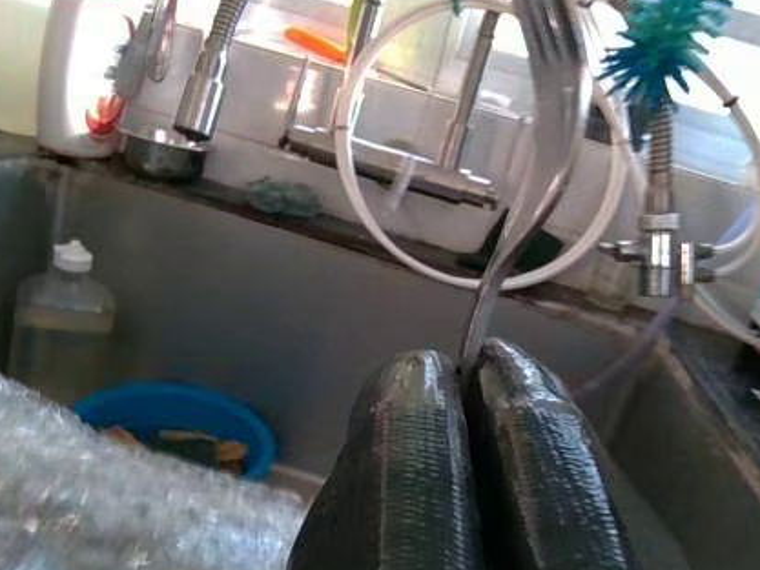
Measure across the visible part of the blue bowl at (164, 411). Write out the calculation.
True size ~ 15.2 cm
Edges: (103, 391), (275, 449)
Size in pixels = sqrt((275 - 103)**2 + (449 - 391)**2) = 182 px
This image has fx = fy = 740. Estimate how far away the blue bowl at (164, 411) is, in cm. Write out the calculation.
Distance = focal length * true size / size in pixels = 740 * 15.2 / 182 = 61.8 cm
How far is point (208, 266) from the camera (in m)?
0.62
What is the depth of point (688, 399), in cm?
47.0
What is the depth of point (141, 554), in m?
0.16
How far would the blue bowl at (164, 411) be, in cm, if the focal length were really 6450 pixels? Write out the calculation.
Distance = focal length * true size / size in pixels = 6450 * 15.2 / 182 = 538.7 cm
